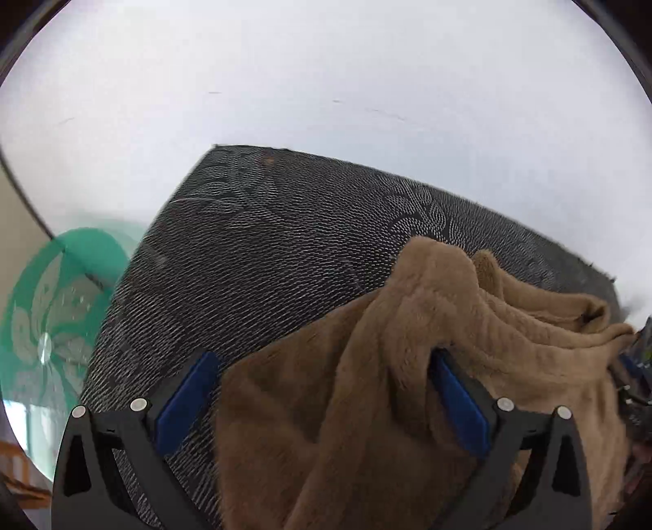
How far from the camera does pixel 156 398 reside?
2.48 inches

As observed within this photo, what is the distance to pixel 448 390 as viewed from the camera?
0.274 feet

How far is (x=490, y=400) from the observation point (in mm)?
63

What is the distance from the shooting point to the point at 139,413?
0.05m

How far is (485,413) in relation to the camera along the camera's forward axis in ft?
0.19

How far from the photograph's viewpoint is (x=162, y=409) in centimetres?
5.9

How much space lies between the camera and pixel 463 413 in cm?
6.9

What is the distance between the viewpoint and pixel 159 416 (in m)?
0.06
